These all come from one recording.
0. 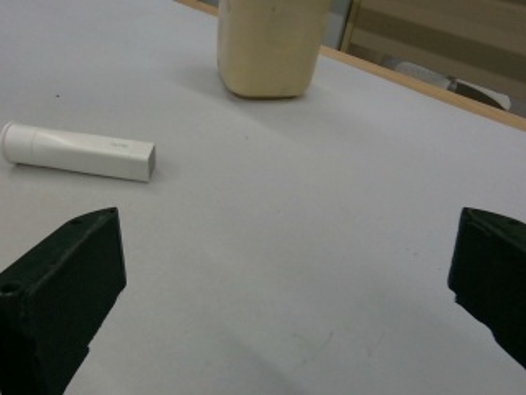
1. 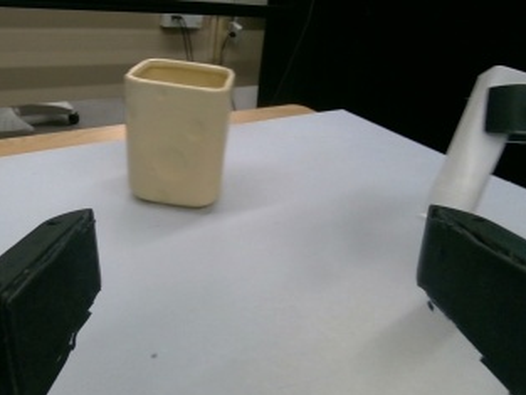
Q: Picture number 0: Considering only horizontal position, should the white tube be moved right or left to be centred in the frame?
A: right
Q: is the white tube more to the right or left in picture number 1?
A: right
